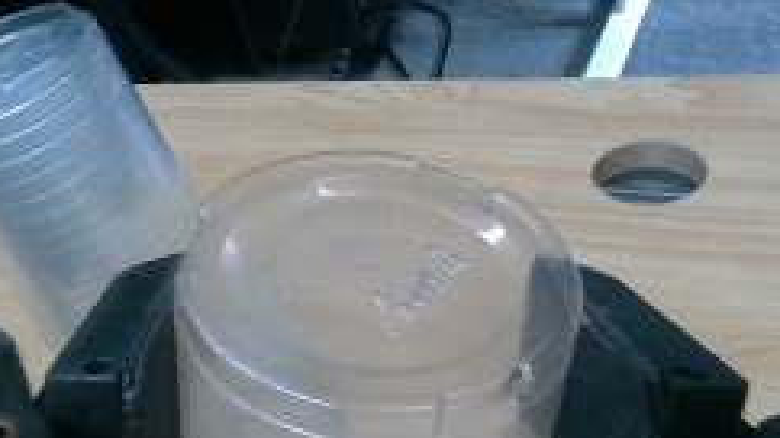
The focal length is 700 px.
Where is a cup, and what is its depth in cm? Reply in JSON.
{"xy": [378, 278], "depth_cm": 8.7}
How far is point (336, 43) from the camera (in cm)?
166.1
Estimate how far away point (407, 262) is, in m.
0.088
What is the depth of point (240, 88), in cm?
52.8
